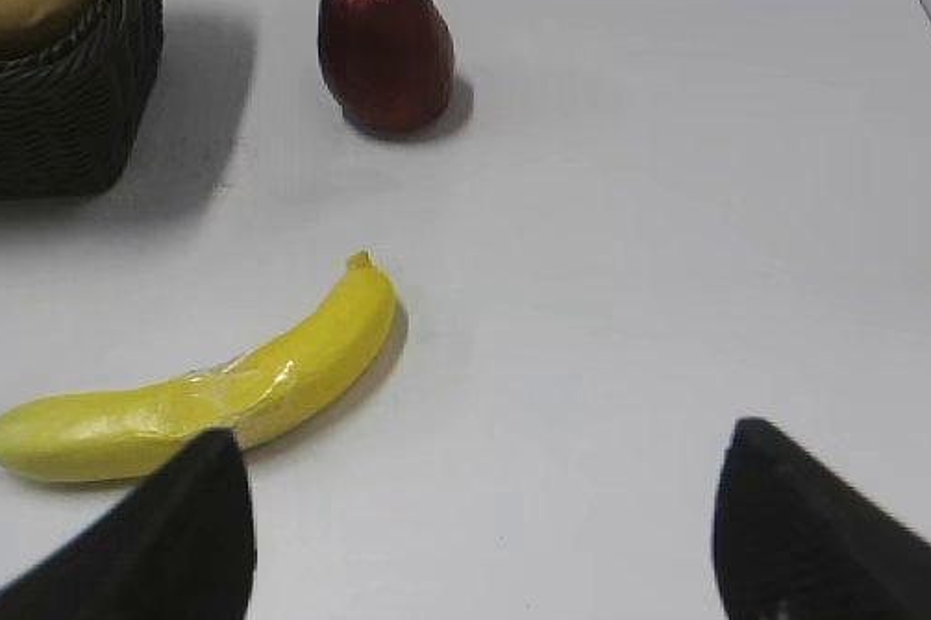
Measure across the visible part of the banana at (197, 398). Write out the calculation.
Real size ~ 16.1 cm
Edge pixels: (26, 476), (395, 310)
Size in pixels = sqrt((395 - 26)**2 + (476 - 310)**2) = 405 px
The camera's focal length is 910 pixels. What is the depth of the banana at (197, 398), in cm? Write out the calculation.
Distance = focal length * real size / size in pixels = 910 * 16.1 / 405 = 36.2 cm
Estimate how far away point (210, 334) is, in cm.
42.2
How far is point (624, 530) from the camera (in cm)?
35.9
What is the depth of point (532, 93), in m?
0.52
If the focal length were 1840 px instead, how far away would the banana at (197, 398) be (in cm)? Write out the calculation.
Distance = focal length * real size / size in pixels = 1840 * 16.1 / 405 = 73.1 cm
